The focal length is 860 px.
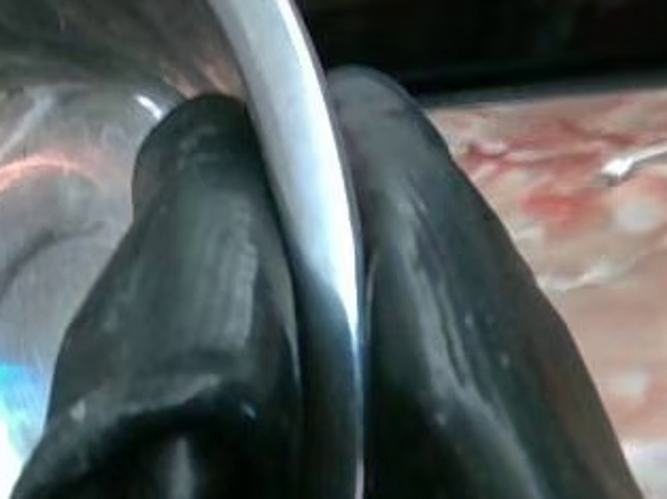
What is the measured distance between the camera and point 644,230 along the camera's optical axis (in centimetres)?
53.4

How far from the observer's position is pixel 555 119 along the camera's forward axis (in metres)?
0.77

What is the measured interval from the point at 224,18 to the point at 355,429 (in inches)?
1.36

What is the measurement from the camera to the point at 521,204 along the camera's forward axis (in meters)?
0.59

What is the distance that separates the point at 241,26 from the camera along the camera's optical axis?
6.8 cm

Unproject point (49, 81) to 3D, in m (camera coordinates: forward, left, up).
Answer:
(0.130, 0.045, 0.026)

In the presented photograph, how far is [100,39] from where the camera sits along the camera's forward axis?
12.0cm

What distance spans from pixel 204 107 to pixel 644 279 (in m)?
0.44

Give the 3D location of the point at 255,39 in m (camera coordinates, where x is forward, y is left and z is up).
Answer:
(0.068, 0.006, 0.017)

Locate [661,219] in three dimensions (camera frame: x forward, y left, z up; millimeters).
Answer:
(544, -200, 19)

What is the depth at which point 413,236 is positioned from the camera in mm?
63

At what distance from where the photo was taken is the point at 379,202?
2.56 inches

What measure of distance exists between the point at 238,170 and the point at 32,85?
80 millimetres

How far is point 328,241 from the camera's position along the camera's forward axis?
2.46 inches

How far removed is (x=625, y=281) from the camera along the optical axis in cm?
47.7
